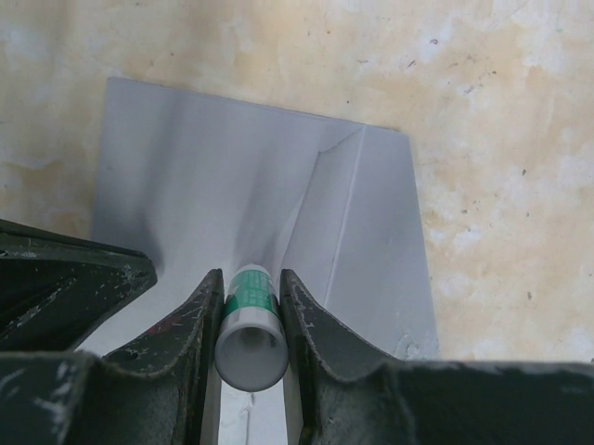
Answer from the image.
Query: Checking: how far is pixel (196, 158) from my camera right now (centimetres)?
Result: About 17.1 centimetres.
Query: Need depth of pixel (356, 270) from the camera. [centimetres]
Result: About 17.9 centimetres.
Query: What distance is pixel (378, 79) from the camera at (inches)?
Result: About 6.6 inches.
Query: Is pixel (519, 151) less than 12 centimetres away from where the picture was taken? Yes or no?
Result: No.
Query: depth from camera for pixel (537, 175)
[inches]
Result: About 6.9 inches.
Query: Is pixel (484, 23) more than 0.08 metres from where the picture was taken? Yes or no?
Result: Yes.
